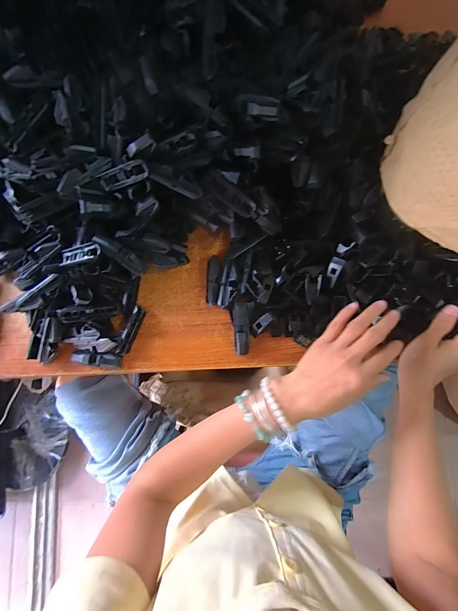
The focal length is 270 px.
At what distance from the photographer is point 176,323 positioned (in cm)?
40.0

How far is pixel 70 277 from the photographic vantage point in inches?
14.52

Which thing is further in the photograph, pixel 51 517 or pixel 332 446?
pixel 51 517

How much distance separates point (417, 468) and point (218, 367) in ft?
0.889

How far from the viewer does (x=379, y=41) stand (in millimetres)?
414

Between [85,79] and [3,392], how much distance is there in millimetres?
1074

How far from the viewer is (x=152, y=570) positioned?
0.740ft

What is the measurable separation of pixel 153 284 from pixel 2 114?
25.7 centimetres

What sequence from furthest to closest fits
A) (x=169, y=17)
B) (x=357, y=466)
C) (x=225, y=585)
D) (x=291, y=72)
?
(x=357, y=466) → (x=291, y=72) → (x=169, y=17) → (x=225, y=585)

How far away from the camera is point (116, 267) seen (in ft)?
1.149

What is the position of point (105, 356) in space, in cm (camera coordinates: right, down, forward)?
(-17.7, 7.4, 38.1)

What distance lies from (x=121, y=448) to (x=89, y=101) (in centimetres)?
49.4

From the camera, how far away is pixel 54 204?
35.4 cm

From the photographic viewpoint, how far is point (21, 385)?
3.073ft

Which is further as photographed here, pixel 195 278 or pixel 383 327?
pixel 195 278

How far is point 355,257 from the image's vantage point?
352 millimetres

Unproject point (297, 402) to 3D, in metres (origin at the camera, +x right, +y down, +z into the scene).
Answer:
(0.074, 0.105, 0.289)

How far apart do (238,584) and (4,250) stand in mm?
465

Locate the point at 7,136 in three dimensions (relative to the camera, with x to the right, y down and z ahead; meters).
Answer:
(-0.259, -0.197, 0.311)

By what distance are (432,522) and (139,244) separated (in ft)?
1.543

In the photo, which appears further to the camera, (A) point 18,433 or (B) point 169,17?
(A) point 18,433

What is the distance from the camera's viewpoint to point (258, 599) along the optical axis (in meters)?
0.171

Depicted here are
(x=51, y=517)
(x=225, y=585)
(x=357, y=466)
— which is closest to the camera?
(x=225, y=585)
